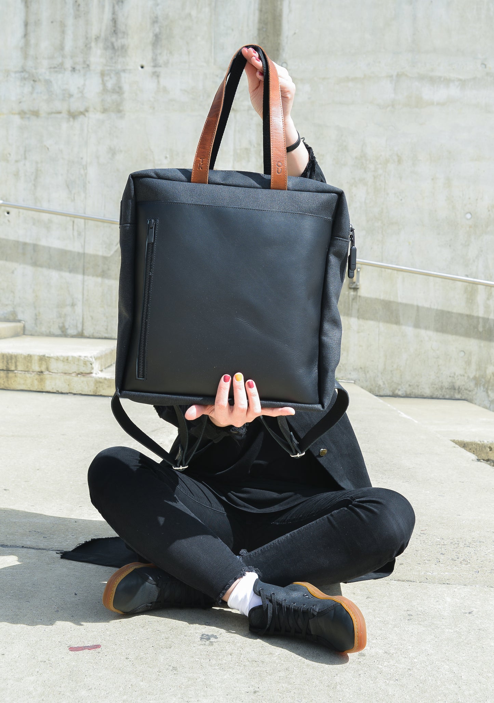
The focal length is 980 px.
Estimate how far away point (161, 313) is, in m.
1.695
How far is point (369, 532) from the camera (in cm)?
177.3
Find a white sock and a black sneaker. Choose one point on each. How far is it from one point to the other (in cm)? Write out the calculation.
White sock: pixel (244, 594), depth ≈ 175.8 cm
Black sneaker: pixel (308, 617), depth ≈ 168.2 cm
Gap across the image ≈ 11.1 cm
Depth gap = 175.8 − 168.2 = 7.6 cm
Straight-line distance = √(gap across the image² + depth gap²) = √(11.1² + 7.6²) = 13.5 cm
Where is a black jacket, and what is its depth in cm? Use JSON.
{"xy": [301, 422], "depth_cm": 189.2}
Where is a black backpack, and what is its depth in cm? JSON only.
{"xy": [231, 280], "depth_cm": 168.8}
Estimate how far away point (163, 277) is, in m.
1.691
